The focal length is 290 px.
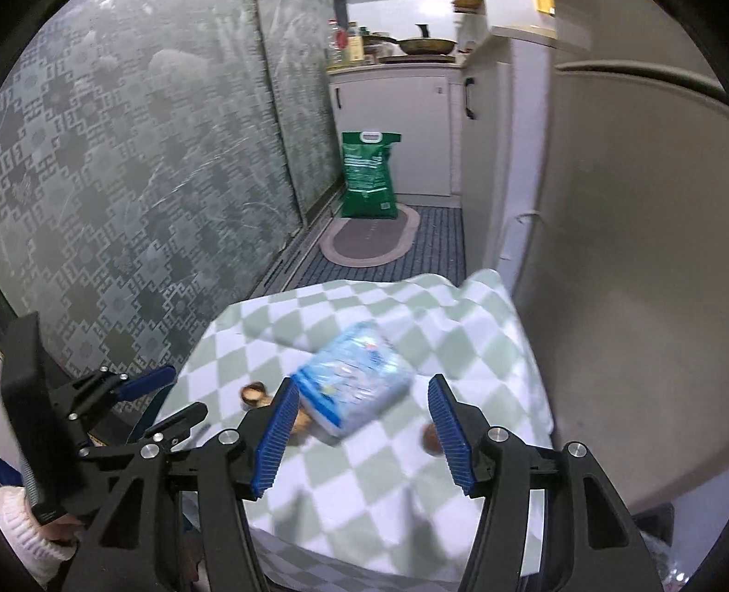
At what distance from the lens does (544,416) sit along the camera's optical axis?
19.2 centimetres

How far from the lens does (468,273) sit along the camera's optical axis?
0.844m

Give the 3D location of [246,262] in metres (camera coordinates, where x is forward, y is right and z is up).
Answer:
(0.757, -0.334, 0.099)

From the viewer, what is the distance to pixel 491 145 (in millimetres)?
429

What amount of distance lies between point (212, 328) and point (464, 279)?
847mm

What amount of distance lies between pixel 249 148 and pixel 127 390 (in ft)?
2.408

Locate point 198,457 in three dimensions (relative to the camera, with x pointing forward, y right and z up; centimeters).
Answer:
(5.9, -4.6, -4.4)

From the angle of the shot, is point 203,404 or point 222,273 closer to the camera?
point 203,404

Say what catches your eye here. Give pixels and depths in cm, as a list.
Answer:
- blurred tissue pack (352, 386): 17.8 cm
- ball (429, 442): 15.8 cm

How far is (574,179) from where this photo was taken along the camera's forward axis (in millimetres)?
235

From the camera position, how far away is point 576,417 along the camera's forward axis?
198mm

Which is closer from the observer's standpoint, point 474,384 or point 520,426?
point 520,426

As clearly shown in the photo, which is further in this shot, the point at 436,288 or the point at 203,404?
the point at 436,288

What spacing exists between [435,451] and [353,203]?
124.5cm

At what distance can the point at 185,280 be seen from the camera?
540 millimetres

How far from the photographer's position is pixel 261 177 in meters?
0.759

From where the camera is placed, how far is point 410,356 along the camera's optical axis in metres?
0.208

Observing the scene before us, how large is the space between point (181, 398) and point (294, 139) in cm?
101.9
